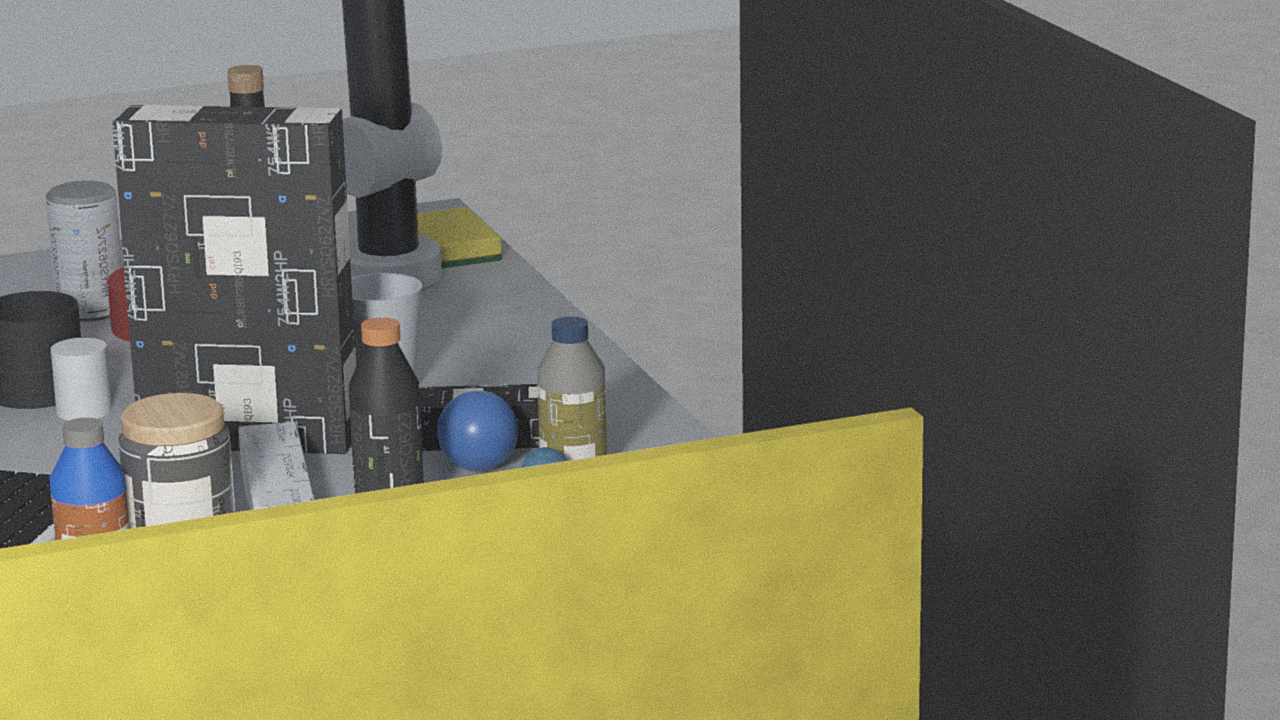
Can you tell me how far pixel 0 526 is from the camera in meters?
2.402

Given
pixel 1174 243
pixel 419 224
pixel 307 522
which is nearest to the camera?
pixel 307 522

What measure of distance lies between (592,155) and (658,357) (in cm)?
126.7

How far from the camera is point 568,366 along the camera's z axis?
247.3 cm

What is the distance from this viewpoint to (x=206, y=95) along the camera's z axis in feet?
23.208

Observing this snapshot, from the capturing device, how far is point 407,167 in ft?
9.599

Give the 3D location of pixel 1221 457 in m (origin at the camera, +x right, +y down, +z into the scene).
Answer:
(0.467, 0.078, 2.451)

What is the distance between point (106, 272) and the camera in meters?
2.886

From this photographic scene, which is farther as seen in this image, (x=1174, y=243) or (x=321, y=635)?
(x=1174, y=243)

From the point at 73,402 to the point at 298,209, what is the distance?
305mm

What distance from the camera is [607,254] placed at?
5.918 m

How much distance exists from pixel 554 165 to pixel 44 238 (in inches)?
43.20

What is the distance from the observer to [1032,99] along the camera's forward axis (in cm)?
267.0

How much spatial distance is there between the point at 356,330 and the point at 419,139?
13.09 inches

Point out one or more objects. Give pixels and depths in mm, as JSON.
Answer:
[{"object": "box", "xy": [240, 263], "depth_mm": 2520}, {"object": "cylinder", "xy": [81, 378], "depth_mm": 2641}]

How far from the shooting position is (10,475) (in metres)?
2.497

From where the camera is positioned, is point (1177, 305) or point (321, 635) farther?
point (1177, 305)

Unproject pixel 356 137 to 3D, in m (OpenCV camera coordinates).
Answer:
(-0.270, -0.212, 2.905)
